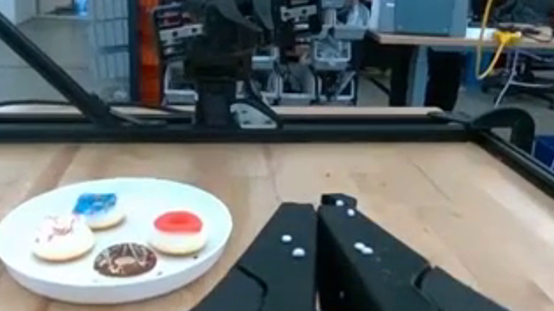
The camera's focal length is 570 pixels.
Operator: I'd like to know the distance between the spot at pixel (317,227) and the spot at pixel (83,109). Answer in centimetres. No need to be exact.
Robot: Straight line: 68 cm.
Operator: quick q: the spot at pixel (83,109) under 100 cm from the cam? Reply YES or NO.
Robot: YES.
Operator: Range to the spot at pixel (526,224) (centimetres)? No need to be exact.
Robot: Depth: 56 cm.
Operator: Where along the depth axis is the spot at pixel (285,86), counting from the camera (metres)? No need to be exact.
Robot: Roughly 2.33 m.
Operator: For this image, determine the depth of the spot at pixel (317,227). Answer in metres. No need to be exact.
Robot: I'd estimate 0.09 m.
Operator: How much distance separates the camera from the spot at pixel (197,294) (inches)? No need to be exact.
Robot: 17 in from the camera.
